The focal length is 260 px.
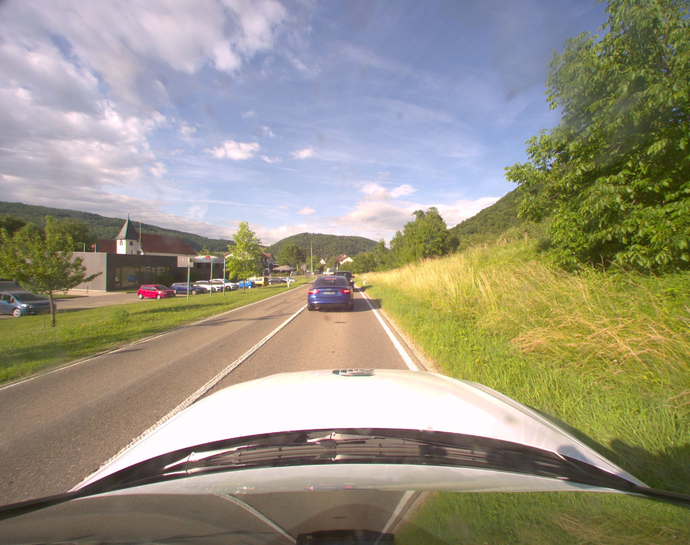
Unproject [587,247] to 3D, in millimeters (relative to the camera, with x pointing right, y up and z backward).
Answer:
(6954, 669, -7539)

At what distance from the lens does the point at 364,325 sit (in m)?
7.30

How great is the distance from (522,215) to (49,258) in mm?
18152

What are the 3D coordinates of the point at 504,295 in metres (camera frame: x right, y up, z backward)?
(3.90, -0.61, -6.52)

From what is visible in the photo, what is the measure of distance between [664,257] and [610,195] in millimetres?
2002

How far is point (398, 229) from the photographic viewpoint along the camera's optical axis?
34.2 meters

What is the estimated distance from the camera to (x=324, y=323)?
7.68 meters

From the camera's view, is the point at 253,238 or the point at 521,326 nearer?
the point at 521,326

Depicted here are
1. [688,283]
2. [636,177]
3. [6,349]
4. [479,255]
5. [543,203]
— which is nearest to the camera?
[688,283]

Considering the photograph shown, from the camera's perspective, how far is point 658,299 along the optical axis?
456cm

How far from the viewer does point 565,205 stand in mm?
8031

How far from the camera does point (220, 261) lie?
21.8 m

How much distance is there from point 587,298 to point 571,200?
448 cm

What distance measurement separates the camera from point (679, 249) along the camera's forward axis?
5634 millimetres

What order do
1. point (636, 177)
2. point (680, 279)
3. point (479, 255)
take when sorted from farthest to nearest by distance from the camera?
point (479, 255), point (636, 177), point (680, 279)

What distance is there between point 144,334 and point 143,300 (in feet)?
82.6

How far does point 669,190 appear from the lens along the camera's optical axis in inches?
213

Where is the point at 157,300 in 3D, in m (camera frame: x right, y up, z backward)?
(-18.75, -2.86, -25.22)

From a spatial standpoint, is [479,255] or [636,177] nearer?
[636,177]

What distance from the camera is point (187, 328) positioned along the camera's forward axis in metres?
7.30

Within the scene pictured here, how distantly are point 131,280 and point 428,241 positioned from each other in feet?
139

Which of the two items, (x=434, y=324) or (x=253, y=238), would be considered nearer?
(x=434, y=324)

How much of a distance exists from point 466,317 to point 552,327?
2541 mm
